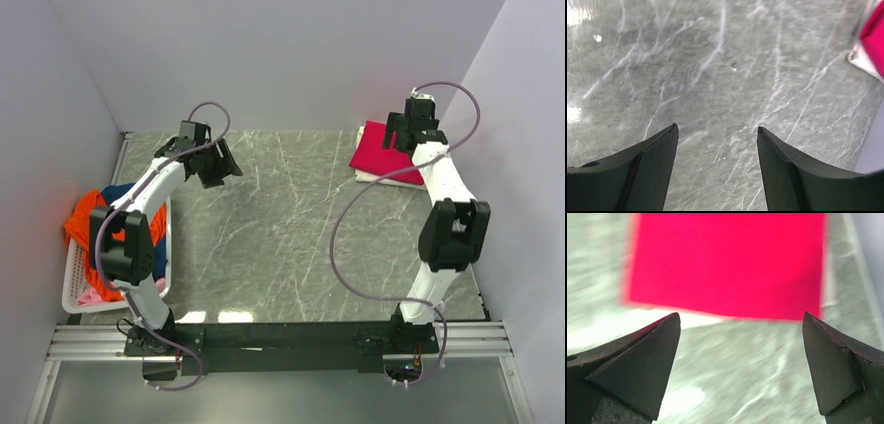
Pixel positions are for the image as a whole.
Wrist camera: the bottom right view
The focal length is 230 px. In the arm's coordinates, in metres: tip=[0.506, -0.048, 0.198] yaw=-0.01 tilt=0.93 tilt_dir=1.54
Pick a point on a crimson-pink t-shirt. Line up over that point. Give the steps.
Crimson-pink t-shirt: pixel (731, 229)
Spot straight below the gripper: (742, 311)
Gap right in the picture ≈ -0.013 m
Gap up in the picture ≈ 0.105 m
Picture right, in the arm's axes = (cos(yaw), sin(yaw)) = (cos(-0.01), sin(-0.01)) = (1.000, -0.010)
Picture up, in the arm's axes = (-sin(yaw), cos(yaw)) = (0.010, 1.000)
Move = gap right × picture right + gap up × picture up = -0.013 × (1.000, -0.010) + 0.105 × (0.010, 1.000) = (-0.012, 0.105) m
Target = tip + move = (0.506, -0.048) + (-0.012, 0.105) = (0.494, 0.057) m
Distance to move = √((-0.012)² + 0.105²) = 0.106 m
Lined up already (within 0.02 m)? 0.106 ≥ 0.02, so no
